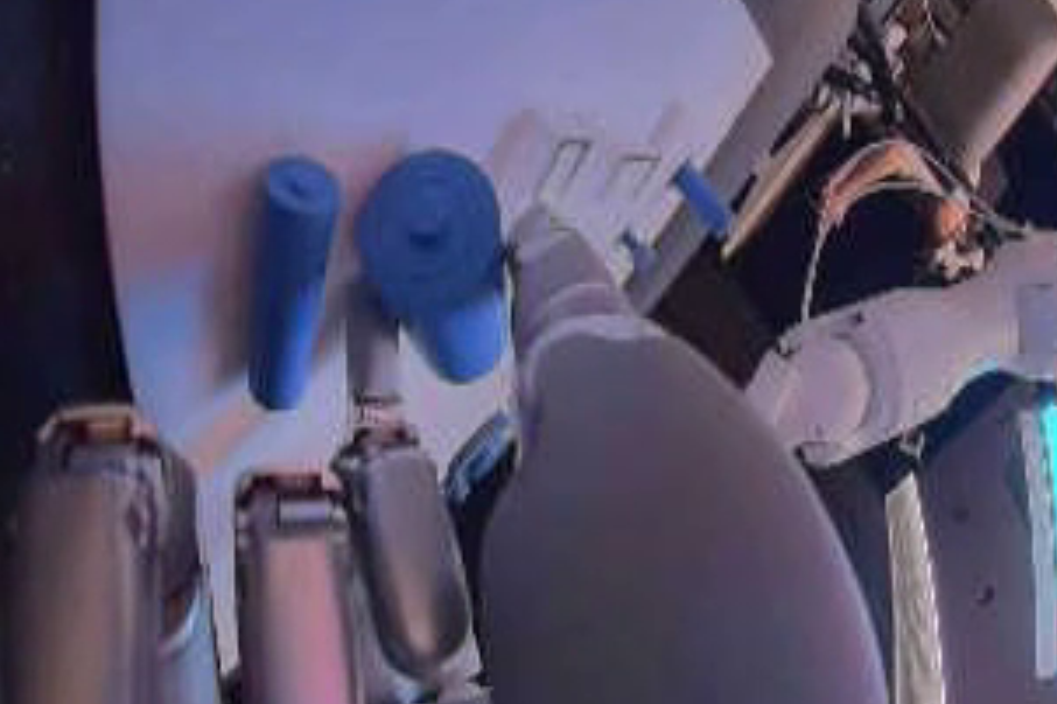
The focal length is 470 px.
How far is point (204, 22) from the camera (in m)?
0.053
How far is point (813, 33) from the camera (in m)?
0.309
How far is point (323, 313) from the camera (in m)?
0.125
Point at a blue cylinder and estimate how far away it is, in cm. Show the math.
Location: (295, 278)
Endpoints: (272, 411), (304, 157)
Apparent size = √((304 - 272)² + (411 - 157)²) = 256 px
Physical size ≈ 4.8 cm
Depth = focal length · physical size / apparent size = 470 · 4.8 / 256 = 8.8 cm
